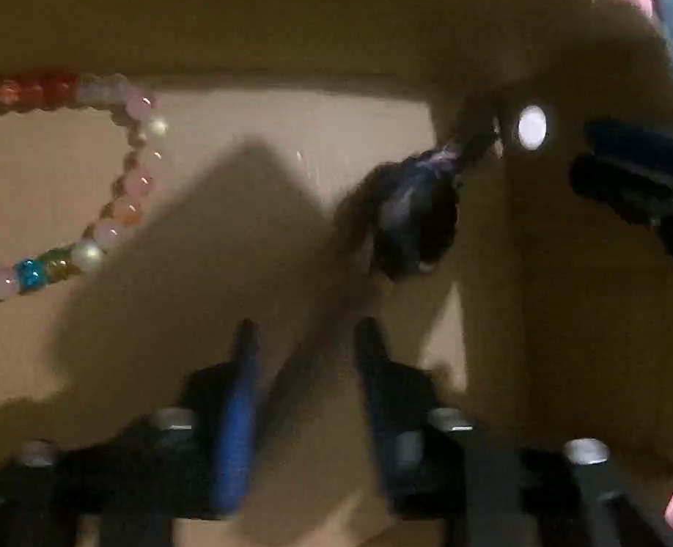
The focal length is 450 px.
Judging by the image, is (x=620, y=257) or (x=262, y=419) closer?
(x=262, y=419)

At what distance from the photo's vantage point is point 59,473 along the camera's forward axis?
66mm

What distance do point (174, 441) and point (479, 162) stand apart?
0.657ft

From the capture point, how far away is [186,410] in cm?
8.7

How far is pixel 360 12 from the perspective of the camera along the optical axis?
0.12 meters

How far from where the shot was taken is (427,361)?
0.20 m

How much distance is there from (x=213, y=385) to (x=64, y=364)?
0.203 ft

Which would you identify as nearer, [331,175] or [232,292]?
[232,292]

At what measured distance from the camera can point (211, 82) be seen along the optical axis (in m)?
0.14

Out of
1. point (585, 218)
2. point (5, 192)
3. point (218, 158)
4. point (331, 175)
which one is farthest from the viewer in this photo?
point (585, 218)

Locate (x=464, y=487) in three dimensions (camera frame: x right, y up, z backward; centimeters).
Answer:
(2.2, -3.7, -7.0)

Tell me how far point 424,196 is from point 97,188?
0.410 ft

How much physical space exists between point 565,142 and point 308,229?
141mm

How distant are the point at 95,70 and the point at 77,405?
0.11 m

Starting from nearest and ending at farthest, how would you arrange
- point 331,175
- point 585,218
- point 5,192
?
point 5,192 < point 331,175 < point 585,218

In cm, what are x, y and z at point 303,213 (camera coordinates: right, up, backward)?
(-1.2, 2.3, -16.8)

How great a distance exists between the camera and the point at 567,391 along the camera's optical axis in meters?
0.23

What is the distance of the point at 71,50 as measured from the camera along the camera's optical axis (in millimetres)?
98

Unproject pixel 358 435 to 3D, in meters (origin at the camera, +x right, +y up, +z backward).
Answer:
(0.010, -0.069, -0.183)

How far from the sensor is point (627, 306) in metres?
0.19

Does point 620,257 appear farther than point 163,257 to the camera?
Yes

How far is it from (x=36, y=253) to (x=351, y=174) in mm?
122

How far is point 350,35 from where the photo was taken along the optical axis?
0.436ft
